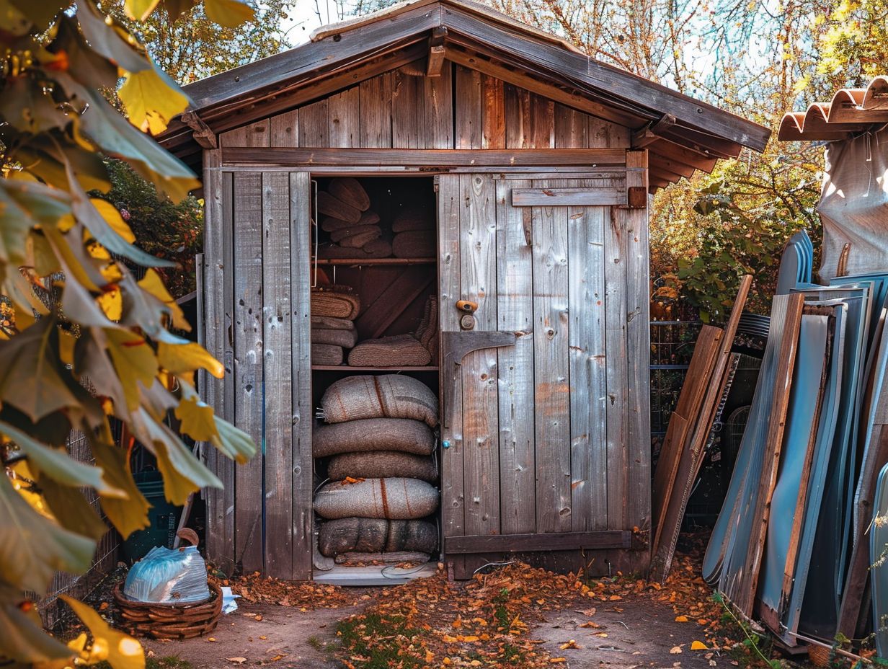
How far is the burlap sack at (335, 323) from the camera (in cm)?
605.9
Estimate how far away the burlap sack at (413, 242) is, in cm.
635.9
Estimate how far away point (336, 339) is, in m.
6.00
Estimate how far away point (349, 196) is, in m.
6.34
